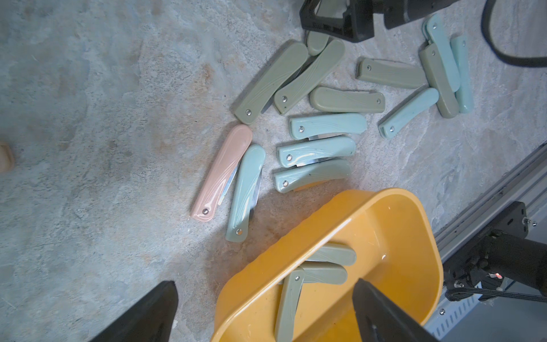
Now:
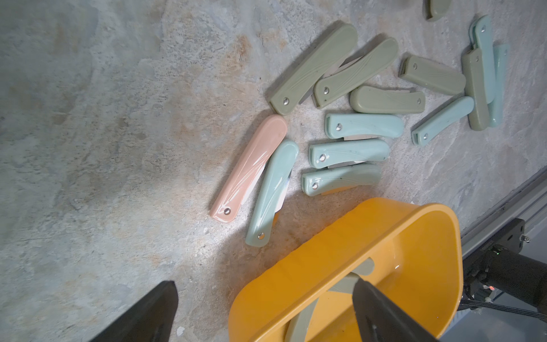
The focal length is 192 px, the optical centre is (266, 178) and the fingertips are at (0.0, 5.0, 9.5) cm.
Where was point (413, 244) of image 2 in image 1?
[392, 231]
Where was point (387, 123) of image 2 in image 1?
[349, 121]
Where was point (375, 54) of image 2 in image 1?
[323, 57]
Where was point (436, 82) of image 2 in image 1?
[393, 79]
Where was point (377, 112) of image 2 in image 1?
[337, 111]
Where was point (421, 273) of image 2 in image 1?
[404, 260]
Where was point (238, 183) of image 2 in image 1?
[214, 187]
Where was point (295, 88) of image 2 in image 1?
[256, 100]
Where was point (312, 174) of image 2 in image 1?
[282, 173]
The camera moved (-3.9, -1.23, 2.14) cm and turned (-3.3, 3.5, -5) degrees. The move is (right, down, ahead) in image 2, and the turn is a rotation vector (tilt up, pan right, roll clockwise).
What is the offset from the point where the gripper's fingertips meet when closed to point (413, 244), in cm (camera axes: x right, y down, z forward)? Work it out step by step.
In image 1: (392, 231)
Lens distortion: small
With the camera's turn undone = (392, 231) rotated by (3.3, -3.5, 5) degrees = (370, 227)
Disparity in x = 370 − 413 = -43 px
Pixels from centre = 370 − 266 = 104 px
Depth = (focal length × move right − pixels from centre × move ahead) ÷ disparity = (192 × (-3.9) − 104 × 2.14) ÷ (-43) = (-748.8 − 222.56) ÷ (-43) = -971.36 ÷ (-43) = 22.6 cm
Right of the camera ≈ 17.4 cm
Down from the camera ≈ 7.3 cm
Offset = (right, down, depth) − fingertips = (17.4, 7.3, 22.6) − (0.0, 5.0, 9.5) = (17.4, 2.3, 13.1) cm
Would closing now pinch that exact spot? no
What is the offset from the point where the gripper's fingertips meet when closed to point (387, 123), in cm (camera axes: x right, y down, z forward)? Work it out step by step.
In image 1: (349, 121)
Lens distortion: small
With the camera's turn undone = (349, 121) rotated by (3.3, -3.5, 5) degrees = (342, 117)
Disparity in x = 342 − 387 = -45 px
Pixels from centre = 342 − 266 = 76 px
Depth = (focal length × move right − pixels from centre × move ahead) ÷ disparity = (192 × (-3.9) − 76 × 2.14) ÷ (-45) = (-748.8 − 162.64) ÷ (-45) = -911.44 ÷ (-45) = 20.3 cm
Right of the camera ≈ 12.8 cm
Down from the camera ≈ -5.5 cm
Offset = (right, down, depth) − fingertips = (12.8, -5.5, 20.3) − (0.0, 5.0, 9.5) = (12.8, -10.5, 10.8) cm
Would closing now pinch that exact spot? no
